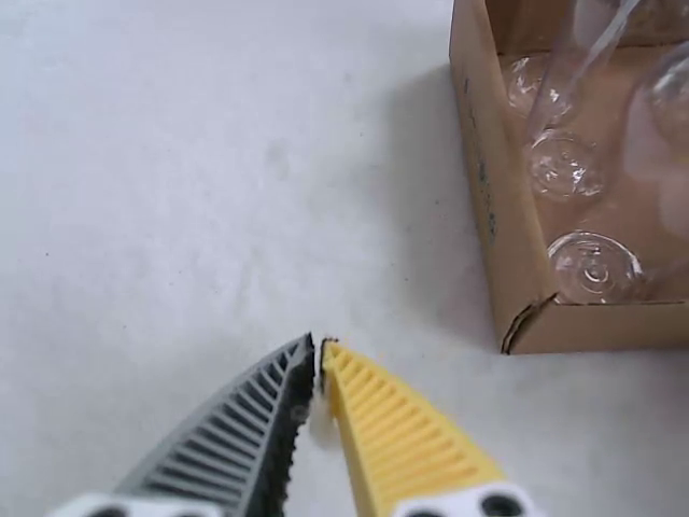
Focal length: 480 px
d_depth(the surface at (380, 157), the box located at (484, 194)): 3 centimetres
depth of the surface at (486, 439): 16 centimetres
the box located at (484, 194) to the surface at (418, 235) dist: 3 centimetres
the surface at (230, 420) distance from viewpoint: 10 centimetres
